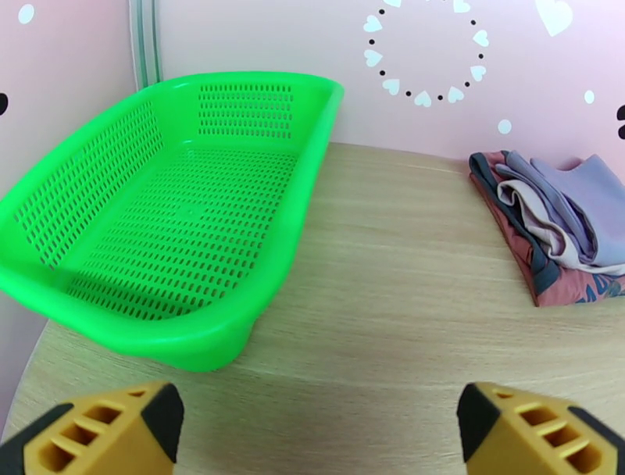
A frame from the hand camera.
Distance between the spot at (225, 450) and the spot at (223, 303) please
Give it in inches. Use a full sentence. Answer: The distance from the spot at (225, 450) to the spot at (223, 303) is 4.1 in.
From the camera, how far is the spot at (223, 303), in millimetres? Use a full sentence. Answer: The distance between the lens and the spot at (223, 303) is 121 mm.
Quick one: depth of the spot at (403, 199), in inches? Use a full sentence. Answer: Measured from the camera, the spot at (403, 199) is 13.6 in away.
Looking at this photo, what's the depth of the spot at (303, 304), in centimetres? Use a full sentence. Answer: Measured from the camera, the spot at (303, 304) is 24.0 cm away.
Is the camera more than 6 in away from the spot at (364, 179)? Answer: Yes
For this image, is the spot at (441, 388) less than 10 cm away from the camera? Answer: No
